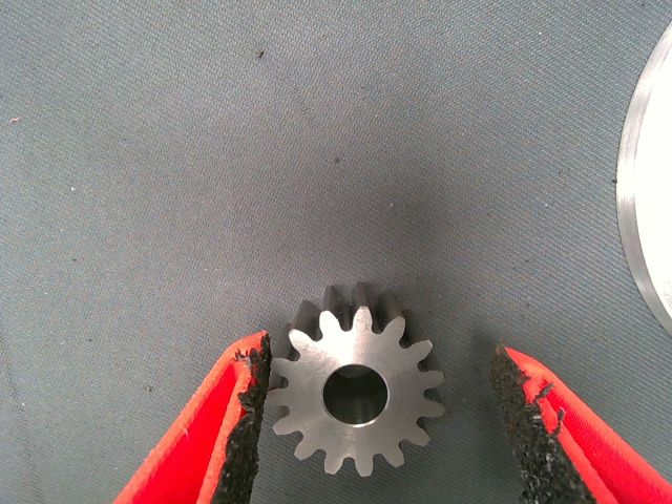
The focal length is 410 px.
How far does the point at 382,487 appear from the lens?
12.9 cm

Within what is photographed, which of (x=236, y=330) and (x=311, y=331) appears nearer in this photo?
(x=311, y=331)

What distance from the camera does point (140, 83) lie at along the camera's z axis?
0.107 m

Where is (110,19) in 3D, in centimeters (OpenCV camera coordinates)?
(-6.0, -6.2, 10.5)

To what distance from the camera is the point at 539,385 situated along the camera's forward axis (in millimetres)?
77

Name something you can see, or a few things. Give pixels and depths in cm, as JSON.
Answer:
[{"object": "smaller gear", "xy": [355, 390], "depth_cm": 9.8}]

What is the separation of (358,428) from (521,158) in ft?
0.271

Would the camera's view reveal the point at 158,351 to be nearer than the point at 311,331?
No

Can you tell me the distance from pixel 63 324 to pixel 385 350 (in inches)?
3.74

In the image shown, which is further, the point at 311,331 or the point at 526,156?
the point at 526,156

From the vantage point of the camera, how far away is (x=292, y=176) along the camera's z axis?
0.369 feet

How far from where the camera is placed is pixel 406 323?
0.098 meters

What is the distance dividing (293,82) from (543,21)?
0.223 ft

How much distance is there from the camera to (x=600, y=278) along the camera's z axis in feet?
0.388

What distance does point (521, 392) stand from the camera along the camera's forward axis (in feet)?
0.259

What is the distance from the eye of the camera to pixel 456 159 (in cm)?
11.2

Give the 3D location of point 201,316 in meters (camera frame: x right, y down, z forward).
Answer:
(-0.041, 0.017, 0.118)

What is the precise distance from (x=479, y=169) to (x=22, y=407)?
15.1cm
